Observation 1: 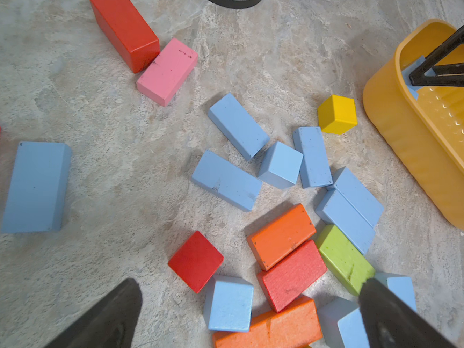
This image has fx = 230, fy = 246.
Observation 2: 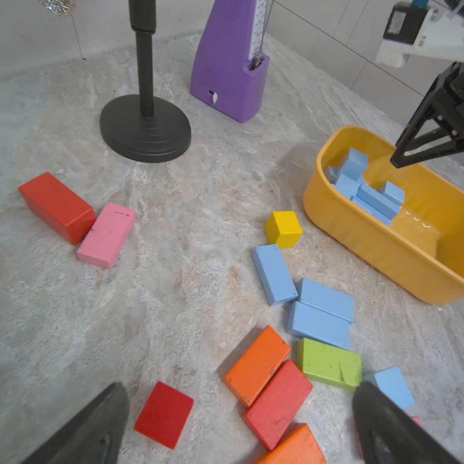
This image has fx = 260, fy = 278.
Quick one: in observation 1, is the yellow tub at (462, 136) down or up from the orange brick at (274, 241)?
up
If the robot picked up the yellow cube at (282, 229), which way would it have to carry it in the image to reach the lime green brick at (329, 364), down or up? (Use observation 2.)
down
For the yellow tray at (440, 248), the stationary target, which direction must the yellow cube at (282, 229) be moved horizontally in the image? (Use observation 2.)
right
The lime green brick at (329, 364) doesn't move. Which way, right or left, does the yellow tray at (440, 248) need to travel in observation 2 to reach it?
left
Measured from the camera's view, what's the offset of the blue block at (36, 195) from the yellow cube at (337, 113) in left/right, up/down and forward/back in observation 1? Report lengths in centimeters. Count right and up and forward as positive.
[-23.4, -6.4, -8.3]
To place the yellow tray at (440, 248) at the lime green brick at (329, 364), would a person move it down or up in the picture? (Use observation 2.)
down
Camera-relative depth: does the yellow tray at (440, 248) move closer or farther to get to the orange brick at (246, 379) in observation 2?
closer
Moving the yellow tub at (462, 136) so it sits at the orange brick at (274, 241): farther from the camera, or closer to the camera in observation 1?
closer
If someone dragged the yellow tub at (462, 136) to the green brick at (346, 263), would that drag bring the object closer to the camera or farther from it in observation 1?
closer
